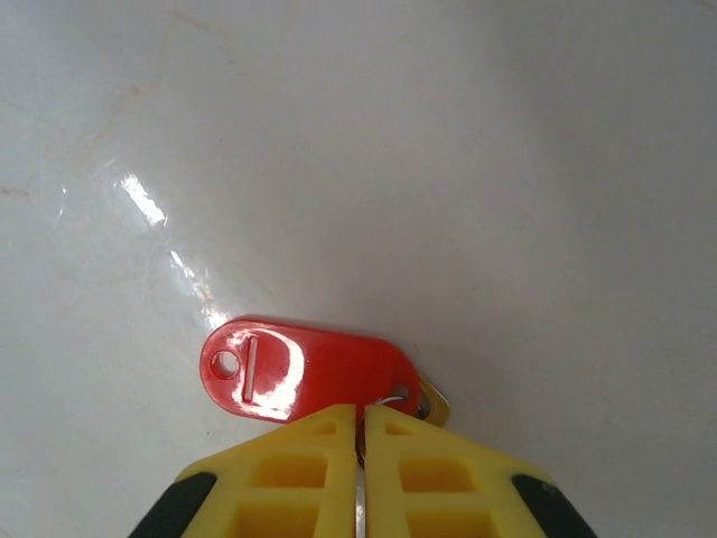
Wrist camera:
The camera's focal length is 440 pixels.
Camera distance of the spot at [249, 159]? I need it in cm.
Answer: ~9.5 cm
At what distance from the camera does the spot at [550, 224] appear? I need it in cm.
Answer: ~9.1 cm
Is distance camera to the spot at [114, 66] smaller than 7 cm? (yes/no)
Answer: No
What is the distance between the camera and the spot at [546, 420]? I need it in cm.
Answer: ~9.5 cm
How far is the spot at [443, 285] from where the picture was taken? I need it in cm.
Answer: ~9.4 cm
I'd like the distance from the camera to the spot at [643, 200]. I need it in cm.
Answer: ~8.9 cm
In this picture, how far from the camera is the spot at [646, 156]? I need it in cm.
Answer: ~8.8 cm
